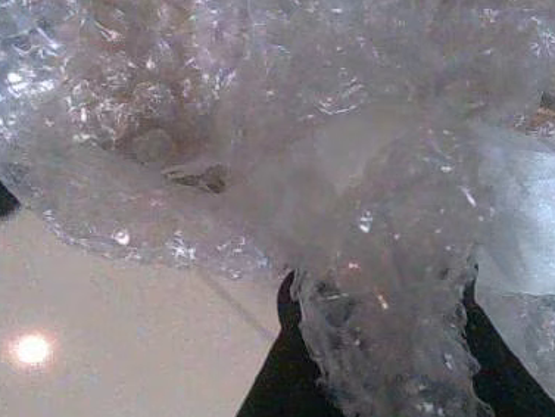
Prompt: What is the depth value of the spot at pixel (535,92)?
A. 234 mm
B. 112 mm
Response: B. 112 mm

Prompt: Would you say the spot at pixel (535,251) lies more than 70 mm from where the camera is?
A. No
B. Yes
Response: B. Yes

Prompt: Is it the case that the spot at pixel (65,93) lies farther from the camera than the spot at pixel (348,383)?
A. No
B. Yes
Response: B. Yes

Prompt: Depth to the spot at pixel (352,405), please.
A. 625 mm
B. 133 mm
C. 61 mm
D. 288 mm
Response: C. 61 mm

